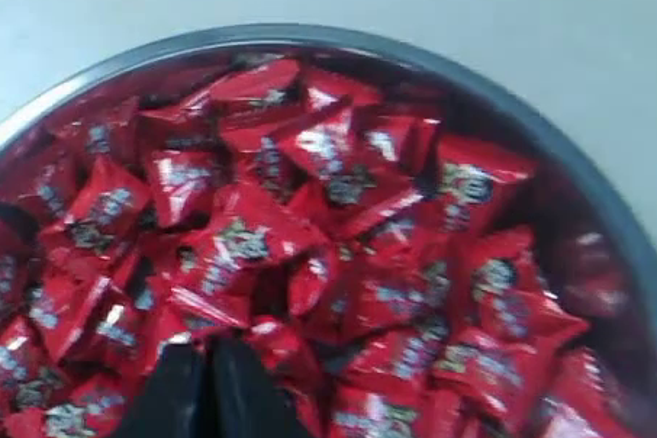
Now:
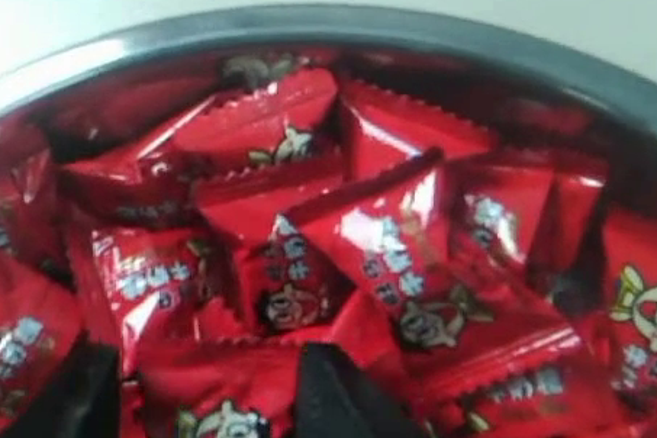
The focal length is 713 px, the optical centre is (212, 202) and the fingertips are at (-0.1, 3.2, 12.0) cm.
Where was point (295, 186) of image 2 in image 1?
[273, 122]
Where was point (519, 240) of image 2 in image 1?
[394, 150]
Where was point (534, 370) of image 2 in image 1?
[398, 217]
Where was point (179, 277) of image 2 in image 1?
[204, 175]
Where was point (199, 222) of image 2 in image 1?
[215, 148]
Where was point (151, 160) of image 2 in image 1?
[190, 109]
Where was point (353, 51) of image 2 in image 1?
[307, 49]
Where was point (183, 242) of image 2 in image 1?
[206, 159]
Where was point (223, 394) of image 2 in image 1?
[234, 220]
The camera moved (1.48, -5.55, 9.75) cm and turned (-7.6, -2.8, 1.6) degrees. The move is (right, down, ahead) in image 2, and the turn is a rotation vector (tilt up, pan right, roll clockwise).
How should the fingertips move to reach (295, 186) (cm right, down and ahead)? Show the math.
Match in image 1: (273, 122)
Lens distortion: small
Corrected for the turn = (273, 122) rotated by (7.6, 2.8, -1.6) degrees = (307, 21)
Parallax in y = 21 - 186 = -165 px
Pixels from centre = 21 - 202 = -181 px
Depth = (focal length × move down - pixels from centre × move ahead) / parallax = (713 × (-5.55) - (-181) × 9.75) / (-165) = (-3957.15 - (-1764.75)) / (-165) = -2192.4 / (-165) = 13.3 cm
Right of the camera = (x - centre x) × depth / focal length = (295 - 212) × 13.3 / 713 = 1.5 cm
Down from the camera = (y - centre y) × depth / focal length = (186 - 202) × 13.3 / 713 = -0.3 cm
From the fingertips = (right, down, depth) - fingertips = (1.5, -0.3, 13.3) - (-0.1, 3.2, 12.0) = (1.6, -3.5, 1.3) cm
Between the fingers? no
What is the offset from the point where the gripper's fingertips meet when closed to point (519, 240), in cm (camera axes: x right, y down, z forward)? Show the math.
Match in image 1: (394, 150)
Lens distortion: small
Corrected for the turn = (394, 150) rotated by (7.6, 2.8, -1.6) degrees = (433, 46)
Parallax in y = 46 - 240 = -194 px
Pixels from centre = 46 - 202 = -156 px
Depth = (focal length × move down - pixels from centre × move ahead) / parallax = (713 × (-5.55) - (-156) × 9.75) / (-194) = (-3957.15 - (-1521)) / (-194) = -2436.15 / (-194) = 12.6 cm
Right of the camera = (x - centre x) × depth / focal length = (519 - 212) × 12.6 / 713 = 5.4 cm
Down from the camera = (y - centre y) × depth / focal length = (240 - 202) × 12.6 / 713 = 0.7 cm
From the fingertips = (right, down, depth) - fingertips = (5.4, 0.7, 12.6) - (-0.1, 3.2, 12.0) = (5.5, -2.5, 0.6) cm
Between the fingers? no
